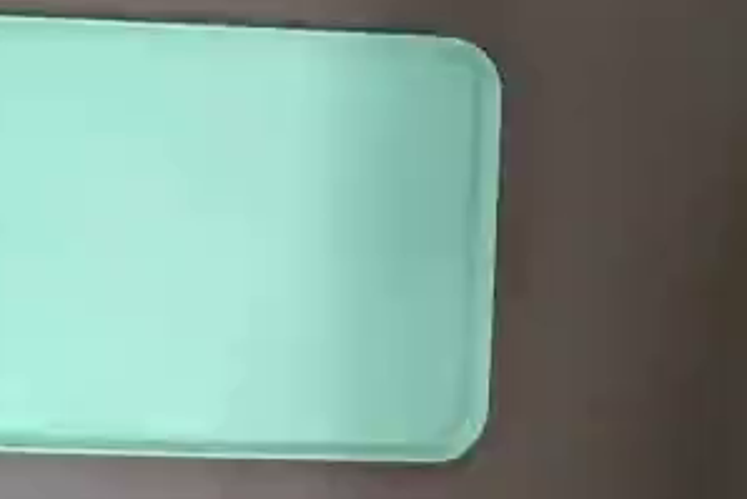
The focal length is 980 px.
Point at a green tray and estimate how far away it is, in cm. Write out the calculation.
Pixel: (171, 239)
Edges: (180, 454), (195, 25)
Apparent size = √((195 − 180)² + (454 − 25)²) = 429 px
True size ≈ 27.2 cm
Distance from the camera = focal length × true size / apparent size = 980 × 27.2 / 429 = 62.1 cm
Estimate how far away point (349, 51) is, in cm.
62.0
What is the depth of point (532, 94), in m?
0.63
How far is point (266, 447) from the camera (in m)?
0.62
